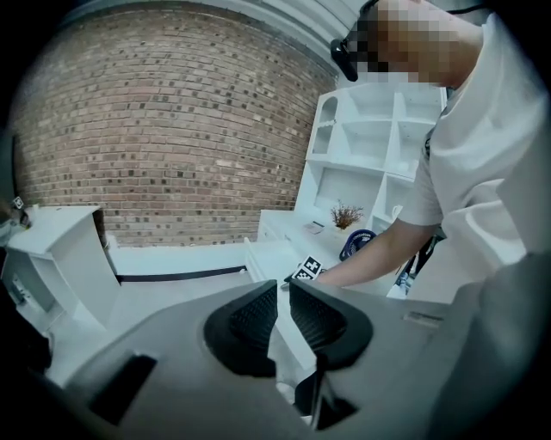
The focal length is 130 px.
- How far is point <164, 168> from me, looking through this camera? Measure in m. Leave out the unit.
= 0.718
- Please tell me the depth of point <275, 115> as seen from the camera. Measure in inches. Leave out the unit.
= 37.3
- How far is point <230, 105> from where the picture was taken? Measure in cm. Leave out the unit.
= 75.6
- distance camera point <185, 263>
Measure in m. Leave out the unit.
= 1.034
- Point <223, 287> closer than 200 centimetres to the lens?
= Yes.
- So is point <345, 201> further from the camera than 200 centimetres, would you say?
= No.
